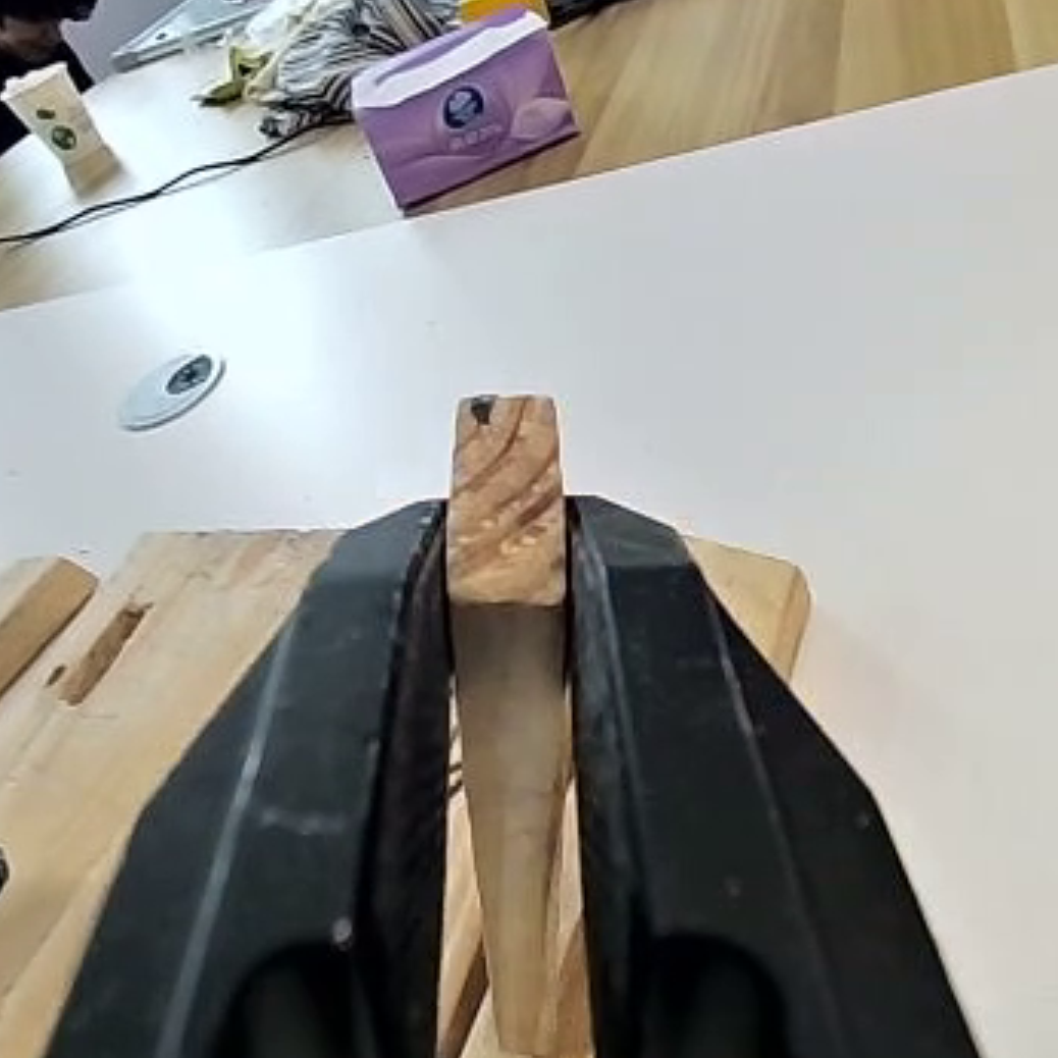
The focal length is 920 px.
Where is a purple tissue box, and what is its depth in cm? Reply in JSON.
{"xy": [457, 108], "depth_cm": 53.8}
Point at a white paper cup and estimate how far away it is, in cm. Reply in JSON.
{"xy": [41, 99], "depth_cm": 99.4}
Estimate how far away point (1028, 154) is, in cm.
34.4
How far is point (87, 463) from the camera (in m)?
0.464
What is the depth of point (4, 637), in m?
0.345
